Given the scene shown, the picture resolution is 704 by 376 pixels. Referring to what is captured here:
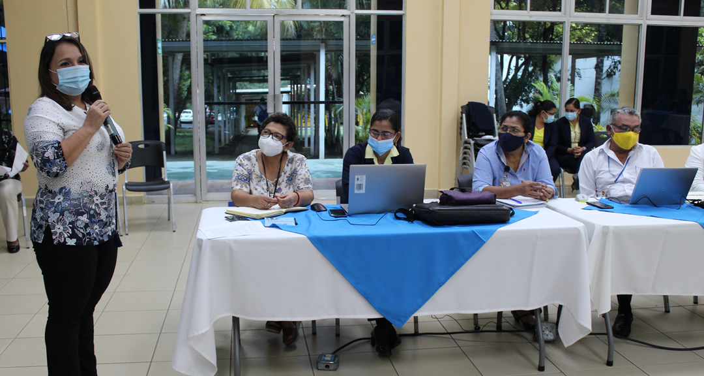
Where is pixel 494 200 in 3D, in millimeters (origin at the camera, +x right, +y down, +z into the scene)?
(708, 63, 2613)

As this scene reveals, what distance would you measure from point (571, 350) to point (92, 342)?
2241 mm

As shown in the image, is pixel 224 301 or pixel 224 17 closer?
pixel 224 301

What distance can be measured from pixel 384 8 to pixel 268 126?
4.36 m

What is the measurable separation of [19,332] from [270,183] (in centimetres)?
157

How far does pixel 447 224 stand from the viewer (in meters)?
2.40

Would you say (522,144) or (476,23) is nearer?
(522,144)

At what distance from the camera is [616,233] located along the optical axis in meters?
2.48

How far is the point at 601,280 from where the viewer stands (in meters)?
2.47

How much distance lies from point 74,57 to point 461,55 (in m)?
5.63

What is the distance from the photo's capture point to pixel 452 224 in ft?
7.89

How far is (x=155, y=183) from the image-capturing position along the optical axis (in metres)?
5.40

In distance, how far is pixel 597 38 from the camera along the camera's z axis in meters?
7.33

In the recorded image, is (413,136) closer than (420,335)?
No

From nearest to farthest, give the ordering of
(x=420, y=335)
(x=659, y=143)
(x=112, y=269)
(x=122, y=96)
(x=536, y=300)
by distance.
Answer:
(x=112, y=269)
(x=536, y=300)
(x=420, y=335)
(x=122, y=96)
(x=659, y=143)

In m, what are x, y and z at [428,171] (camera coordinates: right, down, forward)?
(1.01, -0.22, 6.95)

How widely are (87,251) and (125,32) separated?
5244 millimetres

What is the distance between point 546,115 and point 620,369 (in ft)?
14.3

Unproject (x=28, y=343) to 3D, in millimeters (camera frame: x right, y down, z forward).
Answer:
(-1666, 800, 2707)

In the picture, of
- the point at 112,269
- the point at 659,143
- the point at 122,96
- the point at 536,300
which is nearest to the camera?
the point at 112,269

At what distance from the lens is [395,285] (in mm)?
2279

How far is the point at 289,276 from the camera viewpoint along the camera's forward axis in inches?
87.2

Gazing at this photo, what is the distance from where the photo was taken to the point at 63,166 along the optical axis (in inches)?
69.5
